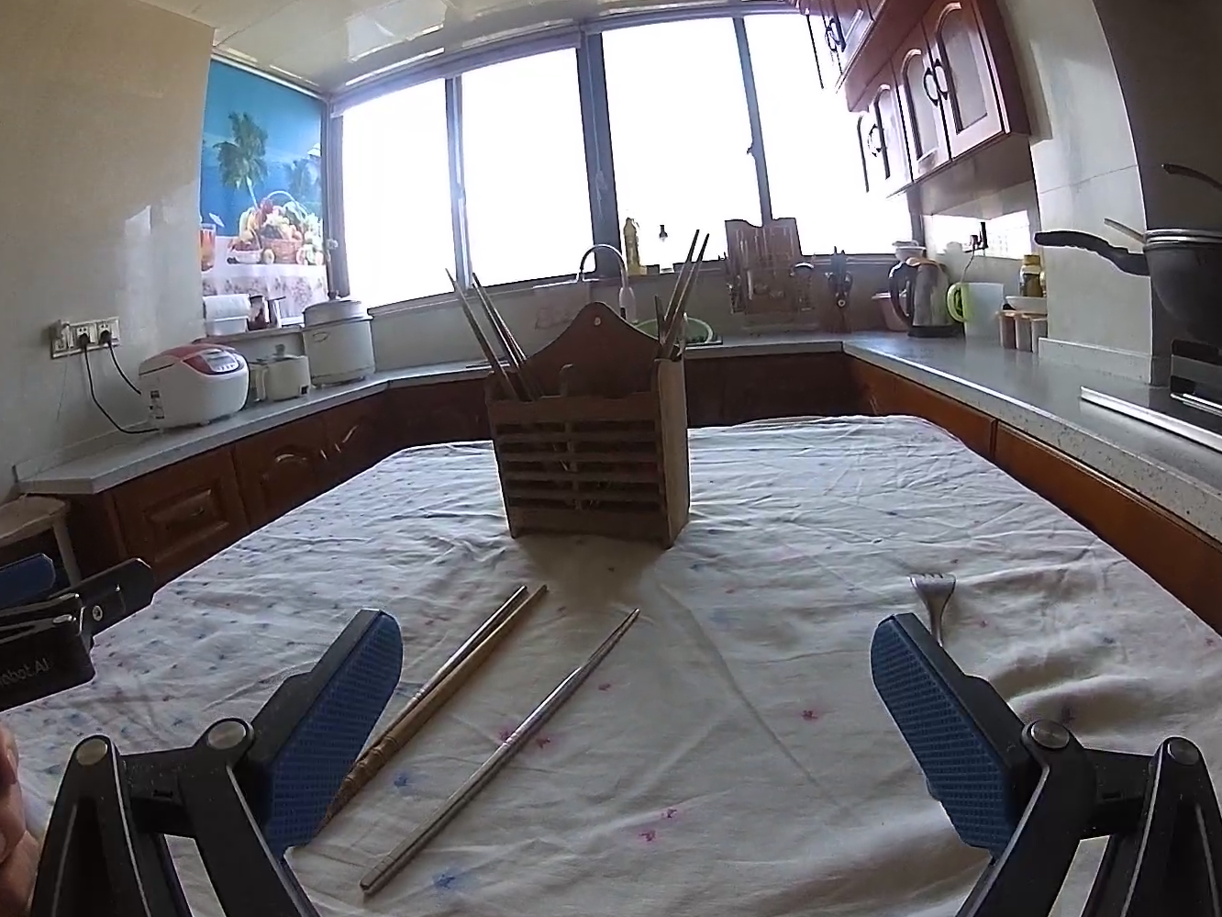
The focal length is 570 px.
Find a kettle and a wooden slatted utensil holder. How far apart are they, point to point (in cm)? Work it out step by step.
Kettle: pixel (919, 282), depth: about 146.8 cm
Wooden slatted utensil holder: pixel (593, 455), depth: about 42.4 cm
Offset in the image plane: about 100.9 cm
Depth offset = 146.8 - 42.4 = 104.4 cm
Distance = sqrt(offset in the image plane^2 + depth offset^2) = sqrt(100.9^2 + 104.4^2) = 145.2 cm
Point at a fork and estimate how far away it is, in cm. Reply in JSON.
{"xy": [934, 588], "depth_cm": 28.4}
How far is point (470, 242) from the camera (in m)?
2.351
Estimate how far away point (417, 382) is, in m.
1.715
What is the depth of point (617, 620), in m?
0.321
